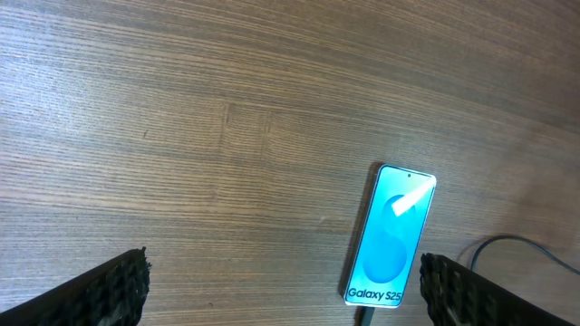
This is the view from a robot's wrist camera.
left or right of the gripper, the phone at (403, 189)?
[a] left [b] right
[b] right
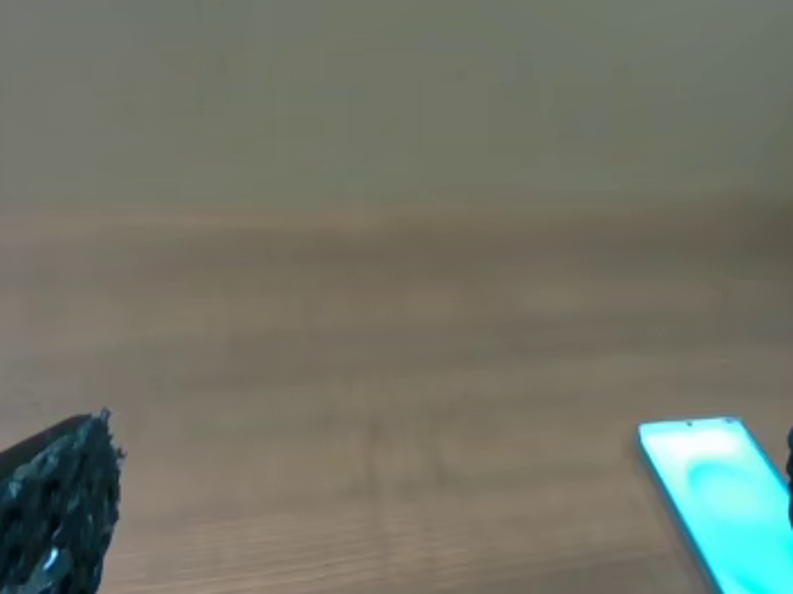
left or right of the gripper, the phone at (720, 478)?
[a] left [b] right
[b] right
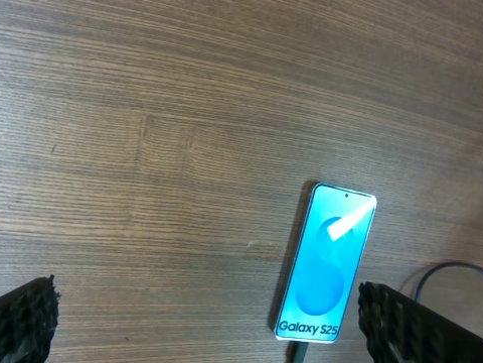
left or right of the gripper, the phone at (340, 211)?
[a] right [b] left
[a] right
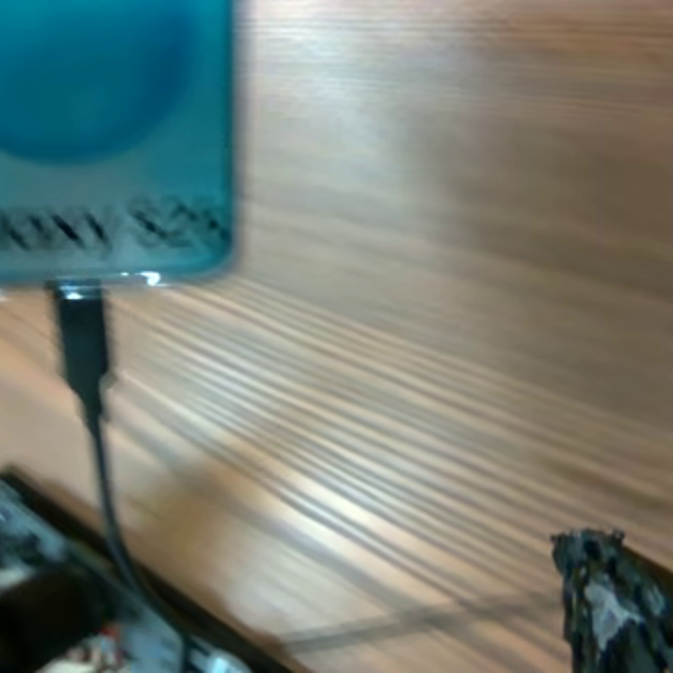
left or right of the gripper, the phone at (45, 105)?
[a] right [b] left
[b] left
